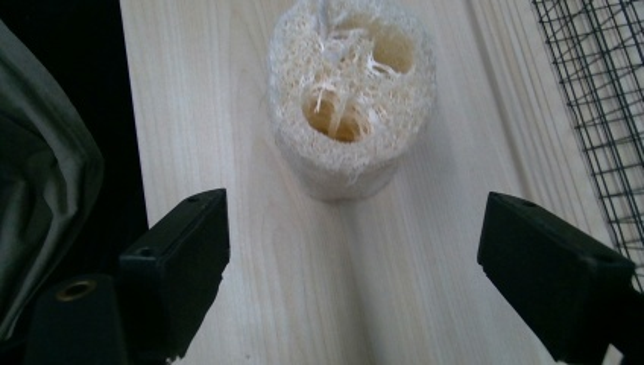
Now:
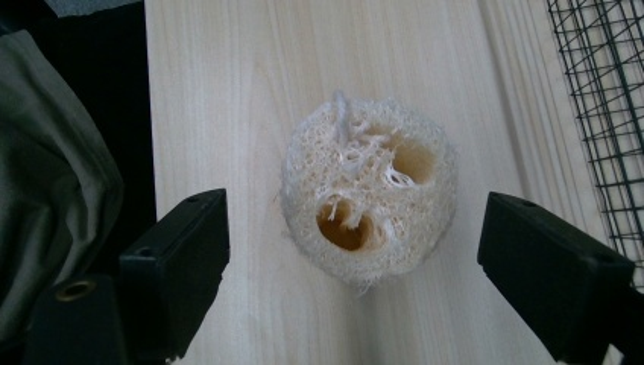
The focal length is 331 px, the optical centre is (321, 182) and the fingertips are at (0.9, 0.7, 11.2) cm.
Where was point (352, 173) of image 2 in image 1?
[334, 60]
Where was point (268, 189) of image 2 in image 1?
[253, 131]
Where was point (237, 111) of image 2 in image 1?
[217, 57]
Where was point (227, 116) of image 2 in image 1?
[206, 62]
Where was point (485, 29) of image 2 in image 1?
out of view
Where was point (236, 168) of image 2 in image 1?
[219, 111]
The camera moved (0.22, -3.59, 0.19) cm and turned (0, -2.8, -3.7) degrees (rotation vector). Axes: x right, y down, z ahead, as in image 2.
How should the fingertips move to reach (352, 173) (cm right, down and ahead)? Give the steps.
Same point in image 1: (334, 60)
Lens distortion: small
Without the rotation = (334, 60) rotated by (0, 2.8, 3.7) degrees = (358, 61)
Shift in y = 61 - 173 = -112 px
Pixels from centre = 61 - 182 = -121 px
Depth = (focal length * move down - pixels from centre * move ahead) / shift = (331 * (-3.59) - (-121) * 0.19) / (-112) = (-1188.29 - (-22.99)) / (-112) = -1165.3 / (-112) = 10.4 cm
Right of the camera = (x - centre x) * depth / focal length = (352 - 321) * 10.4 / 331 = 1.0 cm
Down from the camera = (y - centre y) * depth / focal length = (173 - 182) * 10.4 / 331 = -0.3 cm
From the fingertips = (right, down, depth) - fingertips = (1.0, -0.3, 10.4) - (0.9, 0.7, 11.2) = (0.1, -1.0, -0.8) cm
Between the fingers? maybe
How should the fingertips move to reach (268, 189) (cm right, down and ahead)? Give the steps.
Same point in image 1: (253, 131)
Lens distortion: small
Without the rotation = (253, 131) rotated by (0, 2.8, 3.7) degrees = (273, 128)
Shift in y = 128 - 189 = -61 px
Pixels from centre = 128 - 182 = -54 px
Depth = (focal length * move down - pixels from centre * move ahead) / shift = (331 * (-3.59) - (-54) * 0.19) / (-61) = (-1188.29 - (-10.26)) / (-61) = -1178.03 / (-61) = 19.3 cm
Right of the camera = (x - centre x) * depth / focal length = (268 - 321) * 19.3 / 331 = -3.1 cm
Down from the camera = (y - centre y) * depth / focal length = (189 - 182) * 19.3 / 331 = 0.4 cm
From the fingertips = (right, down, depth) - fingertips = (-3.1, 0.4, 19.3) - (0.9, 0.7, 11.2) = (-4.0, -0.3, 8.1) cm
Between the fingers? no
